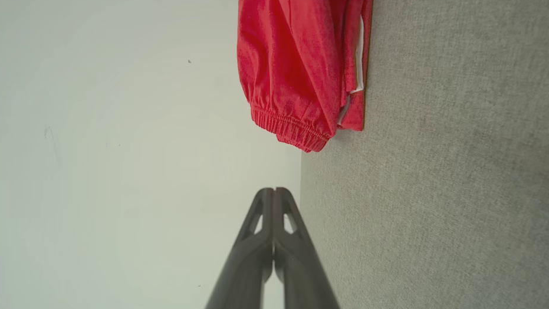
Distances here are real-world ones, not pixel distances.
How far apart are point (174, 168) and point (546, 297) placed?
614 millimetres

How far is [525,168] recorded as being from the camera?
0.113m

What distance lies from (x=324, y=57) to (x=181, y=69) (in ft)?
1.302

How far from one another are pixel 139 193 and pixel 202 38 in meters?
0.346

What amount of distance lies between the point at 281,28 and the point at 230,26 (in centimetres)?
32.0

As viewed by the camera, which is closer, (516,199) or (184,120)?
(516,199)

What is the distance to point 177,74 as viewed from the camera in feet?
1.877

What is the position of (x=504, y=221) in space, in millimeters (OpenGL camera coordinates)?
(104, -30, -123)

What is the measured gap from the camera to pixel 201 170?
0.631 m

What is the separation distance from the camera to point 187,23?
1.796ft

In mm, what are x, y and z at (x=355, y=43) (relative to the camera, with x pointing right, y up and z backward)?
(65, 89, -242)

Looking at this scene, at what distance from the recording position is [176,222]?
659 mm

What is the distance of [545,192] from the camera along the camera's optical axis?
0.347ft

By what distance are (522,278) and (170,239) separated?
674 millimetres

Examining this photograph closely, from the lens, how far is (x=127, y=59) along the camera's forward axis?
559 millimetres

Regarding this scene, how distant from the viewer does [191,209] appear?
65.4 cm

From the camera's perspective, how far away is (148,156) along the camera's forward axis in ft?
2.010

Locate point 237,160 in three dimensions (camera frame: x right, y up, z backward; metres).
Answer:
(-0.081, -0.013, -0.630)

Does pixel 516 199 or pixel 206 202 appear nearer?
pixel 516 199

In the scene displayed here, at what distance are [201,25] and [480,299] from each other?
0.567 metres
